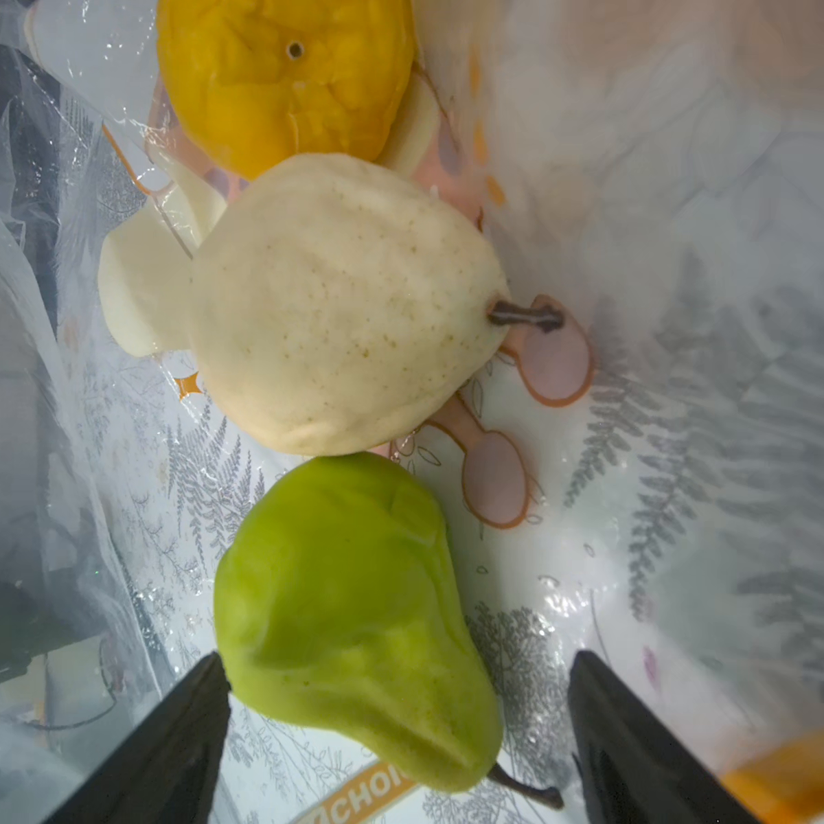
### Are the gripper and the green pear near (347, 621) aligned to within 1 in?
yep

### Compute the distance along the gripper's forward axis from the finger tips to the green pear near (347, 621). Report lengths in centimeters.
Around 1 cm forward.

